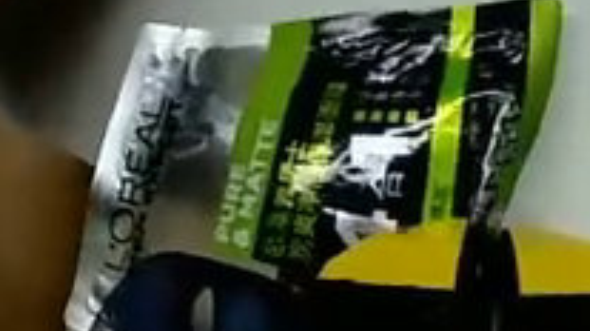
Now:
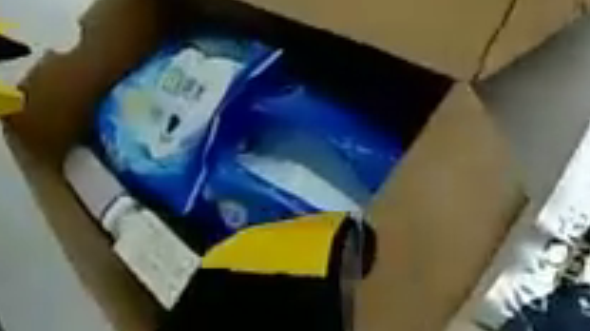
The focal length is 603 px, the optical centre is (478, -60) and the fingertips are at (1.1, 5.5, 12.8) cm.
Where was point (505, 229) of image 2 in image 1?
[81, 211]
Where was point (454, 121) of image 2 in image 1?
out of view
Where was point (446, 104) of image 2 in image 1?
out of view
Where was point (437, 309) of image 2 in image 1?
[34, 328]
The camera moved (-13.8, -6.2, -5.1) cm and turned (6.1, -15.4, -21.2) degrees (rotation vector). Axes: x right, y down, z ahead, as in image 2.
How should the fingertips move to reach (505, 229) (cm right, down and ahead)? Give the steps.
In image 1: (81, 211)
Lens distortion: too large to triangulate
Depth by eye ≈ 24.4 cm
Right of the camera ≈ 1.2 cm
Down from the camera ≈ 12.7 cm
From the fingertips = (right, down, depth) − fingertips = (1.2, 12.7, 24.4) − (1.1, 5.5, 12.8) = (0.1, 7.2, 11.6) cm
Between the fingers? no
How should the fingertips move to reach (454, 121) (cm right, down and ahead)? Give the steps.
In image 1: out of view, so can't triangulate
Depth by eye ≈ 20.2 cm
Right of the camera = (x − centre x) × depth ÷ focal length = (454 − 478) × 20.2 ÷ 603 = -0.8 cm
Down from the camera = (y − centre y) × depth ÷ focal length = (121 − (-60)) × 20.2 ÷ 603 = 6.1 cm
From the fingertips = (right, down, depth) − fingertips = (-0.8, 6.1, 20.2) − (1.1, 5.5, 12.8) = (-1.9, 0.6, 7.4) cm
Between the fingers? no
